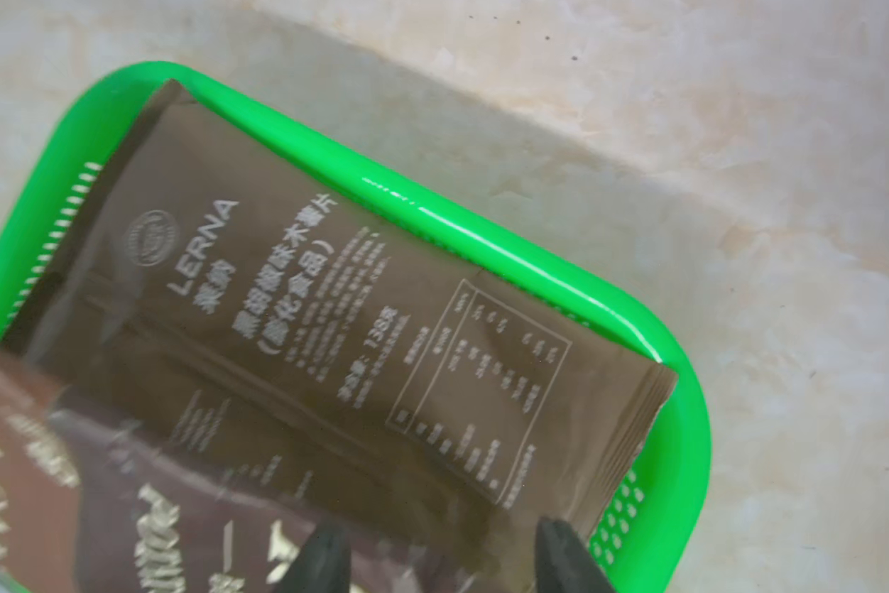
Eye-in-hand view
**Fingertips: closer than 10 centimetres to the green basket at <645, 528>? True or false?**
False.

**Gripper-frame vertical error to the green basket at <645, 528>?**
Down 9.9 centimetres.

